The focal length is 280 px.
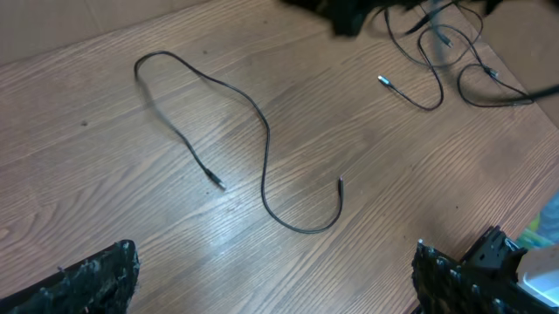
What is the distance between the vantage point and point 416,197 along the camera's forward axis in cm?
58.9

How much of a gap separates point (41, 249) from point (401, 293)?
1.935ft

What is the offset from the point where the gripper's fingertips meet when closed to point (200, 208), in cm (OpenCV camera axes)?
(-13.4, 5.2, 38.2)

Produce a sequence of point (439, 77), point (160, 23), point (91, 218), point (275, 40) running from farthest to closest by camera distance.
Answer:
point (439, 77) → point (275, 40) → point (160, 23) → point (91, 218)

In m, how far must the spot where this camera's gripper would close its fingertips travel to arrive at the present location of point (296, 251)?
0.421

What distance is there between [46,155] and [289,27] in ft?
1.727

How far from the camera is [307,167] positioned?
54.9 centimetres

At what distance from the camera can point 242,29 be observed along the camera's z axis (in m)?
0.610

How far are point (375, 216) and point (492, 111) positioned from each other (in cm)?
46.1

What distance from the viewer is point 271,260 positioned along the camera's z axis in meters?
0.480

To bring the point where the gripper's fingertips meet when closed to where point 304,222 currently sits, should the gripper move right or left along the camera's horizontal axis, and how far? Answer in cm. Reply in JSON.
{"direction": "right", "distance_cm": 4.4}

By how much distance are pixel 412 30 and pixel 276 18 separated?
1.217 ft

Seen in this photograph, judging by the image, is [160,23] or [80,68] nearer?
[80,68]

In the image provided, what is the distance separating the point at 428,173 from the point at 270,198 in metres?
0.358

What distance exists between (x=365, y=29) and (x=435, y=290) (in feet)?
2.399

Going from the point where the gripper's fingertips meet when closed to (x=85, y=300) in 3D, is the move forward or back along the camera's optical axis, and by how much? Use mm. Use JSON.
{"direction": "back", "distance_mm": 25}

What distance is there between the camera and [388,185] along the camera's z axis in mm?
581

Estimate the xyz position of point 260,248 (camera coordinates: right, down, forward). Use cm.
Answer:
(-3.4, 15.4, 48.2)

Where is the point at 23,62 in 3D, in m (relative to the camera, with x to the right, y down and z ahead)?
(-0.437, -0.161, 0.478)

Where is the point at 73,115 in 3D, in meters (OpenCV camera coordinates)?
(-0.347, -0.070, 0.472)

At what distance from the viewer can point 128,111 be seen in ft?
1.631

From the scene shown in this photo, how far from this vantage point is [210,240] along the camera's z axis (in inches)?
18.34

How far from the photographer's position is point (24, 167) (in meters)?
0.432

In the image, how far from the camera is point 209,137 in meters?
0.519

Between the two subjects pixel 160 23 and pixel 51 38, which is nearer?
pixel 51 38

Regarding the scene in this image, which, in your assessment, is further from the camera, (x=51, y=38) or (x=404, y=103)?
(x=404, y=103)

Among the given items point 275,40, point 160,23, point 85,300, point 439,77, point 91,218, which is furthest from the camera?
point 439,77
